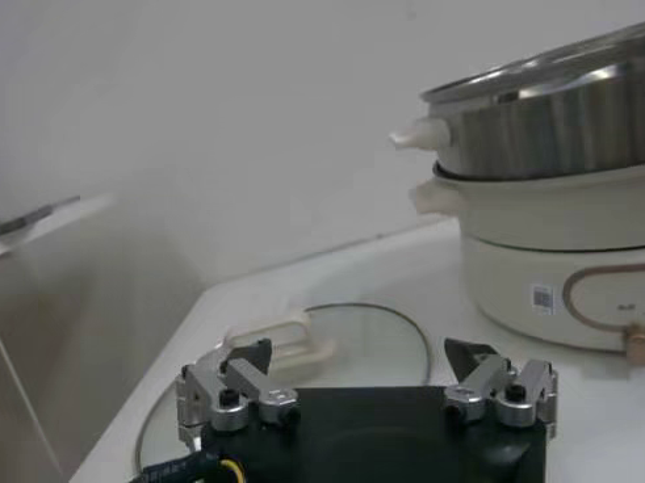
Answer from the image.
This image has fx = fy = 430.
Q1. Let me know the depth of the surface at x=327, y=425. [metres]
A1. About 0.147 metres

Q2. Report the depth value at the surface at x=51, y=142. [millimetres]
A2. About 723 millimetres

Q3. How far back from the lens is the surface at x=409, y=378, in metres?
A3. About 0.366 metres

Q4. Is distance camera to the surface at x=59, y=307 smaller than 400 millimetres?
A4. No

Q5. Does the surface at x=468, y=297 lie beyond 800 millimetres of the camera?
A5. No

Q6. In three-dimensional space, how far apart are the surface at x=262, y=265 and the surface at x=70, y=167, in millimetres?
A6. About 360 millimetres

